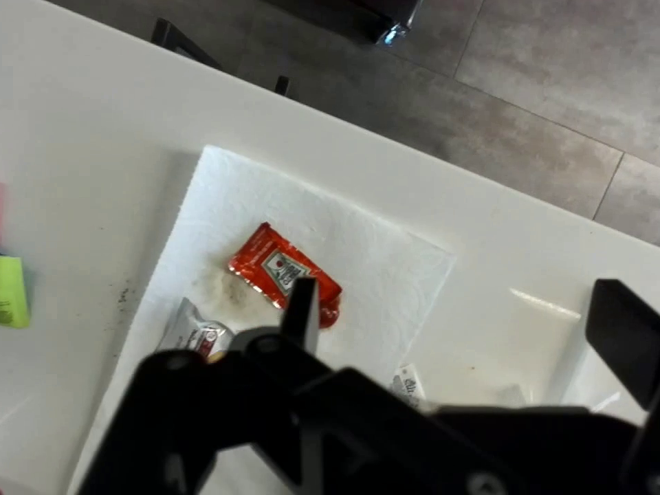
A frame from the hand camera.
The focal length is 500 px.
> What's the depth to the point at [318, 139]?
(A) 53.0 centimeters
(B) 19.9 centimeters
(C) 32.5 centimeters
C
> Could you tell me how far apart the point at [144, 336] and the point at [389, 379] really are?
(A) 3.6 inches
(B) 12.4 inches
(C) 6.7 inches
C
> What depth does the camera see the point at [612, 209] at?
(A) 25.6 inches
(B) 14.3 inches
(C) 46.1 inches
C
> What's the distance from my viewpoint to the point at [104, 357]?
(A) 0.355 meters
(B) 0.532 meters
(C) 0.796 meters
A
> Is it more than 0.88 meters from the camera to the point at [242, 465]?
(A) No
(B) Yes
A
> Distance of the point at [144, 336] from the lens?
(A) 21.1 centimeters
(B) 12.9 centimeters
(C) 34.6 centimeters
C
